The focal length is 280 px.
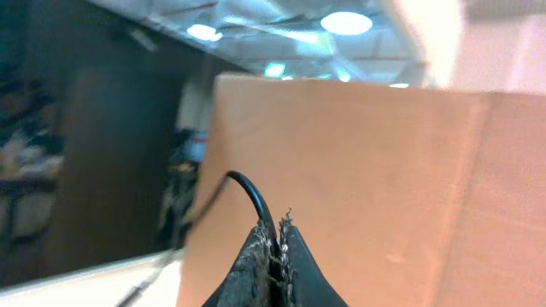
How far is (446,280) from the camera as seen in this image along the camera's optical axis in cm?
27.9

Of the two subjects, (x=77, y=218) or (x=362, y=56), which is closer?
(x=77, y=218)

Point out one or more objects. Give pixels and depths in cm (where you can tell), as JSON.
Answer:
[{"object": "cardboard panel", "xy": [358, 188], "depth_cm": 33.4}, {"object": "black cable", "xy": [247, 188]}]

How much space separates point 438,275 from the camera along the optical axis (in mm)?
283

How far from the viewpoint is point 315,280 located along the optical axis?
60 mm

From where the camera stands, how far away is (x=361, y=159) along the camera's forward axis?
333 millimetres

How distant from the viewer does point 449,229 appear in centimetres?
27.7

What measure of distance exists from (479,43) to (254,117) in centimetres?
243.8

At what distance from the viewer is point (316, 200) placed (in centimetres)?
37.0

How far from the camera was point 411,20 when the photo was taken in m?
1.47

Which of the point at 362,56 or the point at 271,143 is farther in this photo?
the point at 362,56

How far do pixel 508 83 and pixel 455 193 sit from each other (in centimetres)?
236.1

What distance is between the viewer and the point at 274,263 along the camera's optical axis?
0.07 meters

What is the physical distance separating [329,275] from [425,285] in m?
0.11

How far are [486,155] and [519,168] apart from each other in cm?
2.6

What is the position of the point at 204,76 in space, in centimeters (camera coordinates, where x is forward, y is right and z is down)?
(71.1, -17.0, -19.5)

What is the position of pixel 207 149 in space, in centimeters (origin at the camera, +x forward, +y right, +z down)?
(51.0, -11.5, -0.4)

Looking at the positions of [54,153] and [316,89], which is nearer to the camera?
[316,89]
